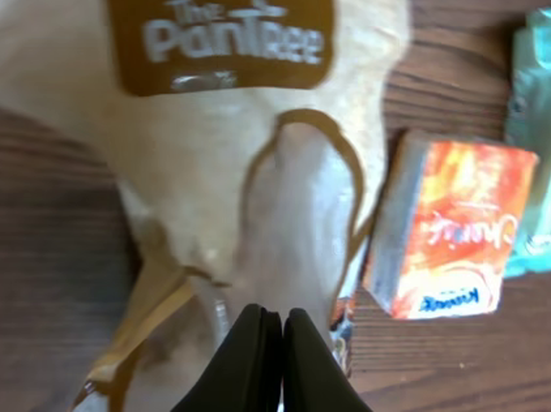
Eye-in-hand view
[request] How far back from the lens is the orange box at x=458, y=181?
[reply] It's roughly 16.1 cm from the lens.
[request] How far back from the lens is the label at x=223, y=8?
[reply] It's roughly 14.4 cm from the lens.
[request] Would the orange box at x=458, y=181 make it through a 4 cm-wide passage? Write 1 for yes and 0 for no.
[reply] 0
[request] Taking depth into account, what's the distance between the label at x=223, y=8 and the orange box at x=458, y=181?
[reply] About 10.7 cm, straight-line.
